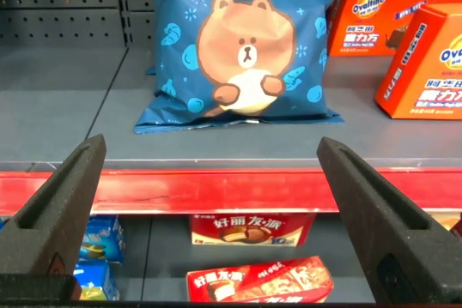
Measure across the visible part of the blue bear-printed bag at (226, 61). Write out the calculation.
Actual span ≈ 15.5 cm
Opposite edges: (155, 66), (327, 56)
Span in the image = √((327 − 155)² + (66 − 56)²) = 172 px
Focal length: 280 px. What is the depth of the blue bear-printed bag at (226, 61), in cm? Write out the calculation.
Distance from the camera = focal length × actual span ÷ span in the image = 280 × 15.5 ÷ 172 = 25.2 cm
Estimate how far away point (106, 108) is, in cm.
31.3
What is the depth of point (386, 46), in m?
0.397
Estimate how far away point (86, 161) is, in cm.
10.2
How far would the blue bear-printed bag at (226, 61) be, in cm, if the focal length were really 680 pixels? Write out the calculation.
Distance from the camera = focal length × actual span ÷ span in the image = 680 × 15.5 ÷ 172 = 61.3 cm
